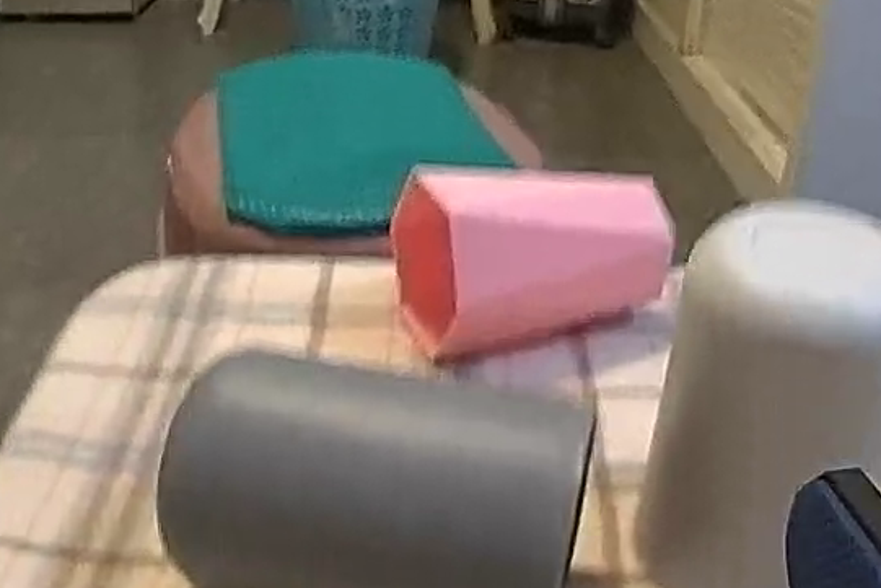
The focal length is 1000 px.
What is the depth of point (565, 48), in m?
2.48
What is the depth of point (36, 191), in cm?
167.2
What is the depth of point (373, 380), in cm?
24.4
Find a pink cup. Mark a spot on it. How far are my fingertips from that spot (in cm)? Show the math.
Where the fingertips would meet: pixel (380, 452), depth ≈ 13.1 cm
Pink cup: pixel (530, 254), depth ≈ 35.4 cm
Ahead = object depth - fingertip depth = 35.4 - 13.1 = 22.3 cm
Right of the fingertips ≈ 5.3 cm
Down from the fingertips ≈ -1.2 cm
Total distance = √(ahead² + right² + down²) = √(22.3² + 5.3² + (-1.2)²) = 23.0 cm
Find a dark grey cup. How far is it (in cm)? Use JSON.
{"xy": [372, 528], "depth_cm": 21.8}
